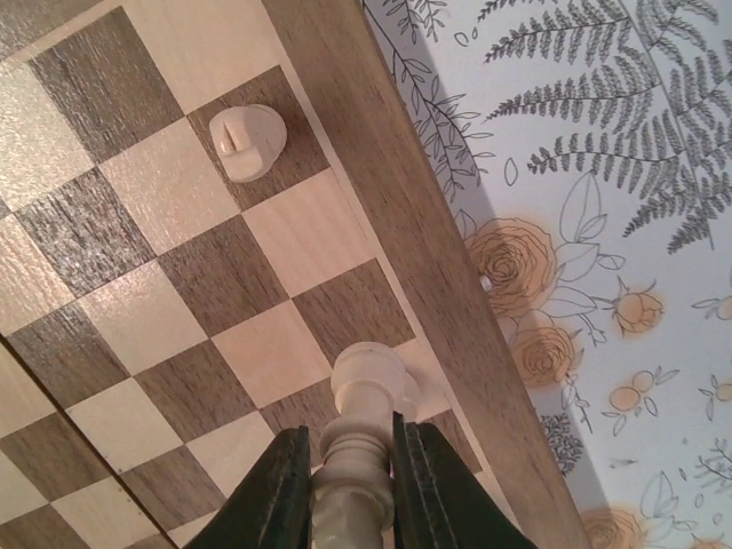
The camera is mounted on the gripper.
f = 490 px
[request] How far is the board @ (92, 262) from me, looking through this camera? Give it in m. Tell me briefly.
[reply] The camera is 0.146 m from the board @ (92, 262).
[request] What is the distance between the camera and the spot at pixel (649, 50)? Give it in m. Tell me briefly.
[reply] Approximately 0.160 m.
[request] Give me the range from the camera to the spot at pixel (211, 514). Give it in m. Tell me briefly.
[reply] Roughly 0.180 m.
